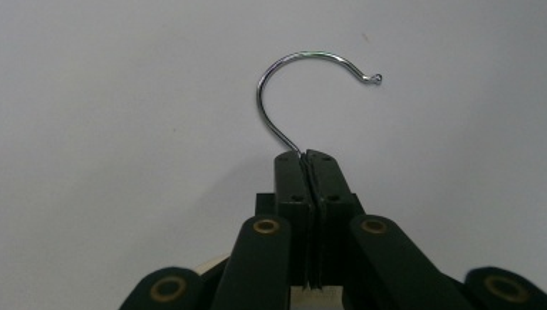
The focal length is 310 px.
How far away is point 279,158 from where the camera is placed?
0.310 feet

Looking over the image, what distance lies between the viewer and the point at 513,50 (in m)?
0.139

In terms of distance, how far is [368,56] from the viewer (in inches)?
5.38

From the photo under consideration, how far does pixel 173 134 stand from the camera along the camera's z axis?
0.389ft

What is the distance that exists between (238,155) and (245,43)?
0.181ft

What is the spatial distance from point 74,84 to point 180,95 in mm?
45

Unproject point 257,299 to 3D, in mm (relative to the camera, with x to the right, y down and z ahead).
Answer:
(-3, 23, 48)

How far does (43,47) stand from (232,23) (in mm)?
84

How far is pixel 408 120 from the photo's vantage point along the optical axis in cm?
12.3

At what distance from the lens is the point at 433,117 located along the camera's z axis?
124 mm

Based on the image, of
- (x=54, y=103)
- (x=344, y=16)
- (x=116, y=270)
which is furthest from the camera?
(x=344, y=16)

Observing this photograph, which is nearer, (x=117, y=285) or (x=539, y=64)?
(x=117, y=285)

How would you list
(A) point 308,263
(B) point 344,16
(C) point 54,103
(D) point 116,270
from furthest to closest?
(B) point 344,16, (C) point 54,103, (D) point 116,270, (A) point 308,263

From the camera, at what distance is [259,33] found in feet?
0.462

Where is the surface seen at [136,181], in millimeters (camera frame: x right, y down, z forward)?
(-49, 9, 110)

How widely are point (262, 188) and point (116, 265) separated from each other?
0.054 m

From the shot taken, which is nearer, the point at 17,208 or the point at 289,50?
the point at 17,208

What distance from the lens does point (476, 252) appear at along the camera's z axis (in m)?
0.102

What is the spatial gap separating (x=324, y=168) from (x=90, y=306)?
3.25 inches

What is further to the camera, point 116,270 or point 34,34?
point 34,34

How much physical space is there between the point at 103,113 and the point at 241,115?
5.5cm

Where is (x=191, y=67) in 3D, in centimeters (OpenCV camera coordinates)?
(-3.5, -3.7, 13.2)

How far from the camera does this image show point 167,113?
122mm
